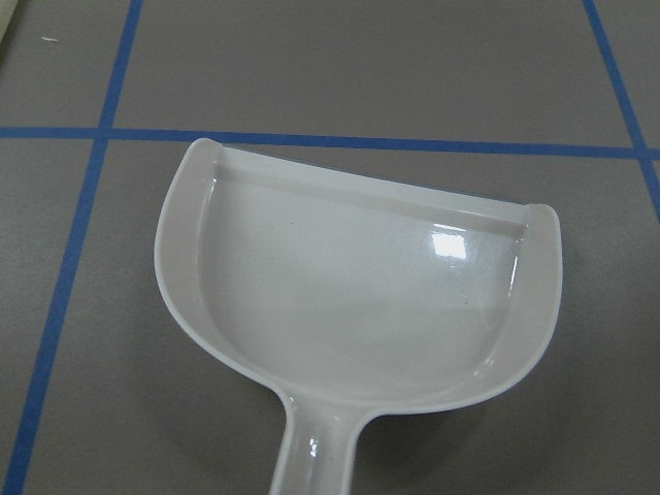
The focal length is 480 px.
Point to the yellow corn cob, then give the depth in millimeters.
I can't spot any yellow corn cob.
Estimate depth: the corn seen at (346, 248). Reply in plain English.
I can't spot any corn.
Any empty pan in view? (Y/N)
Y
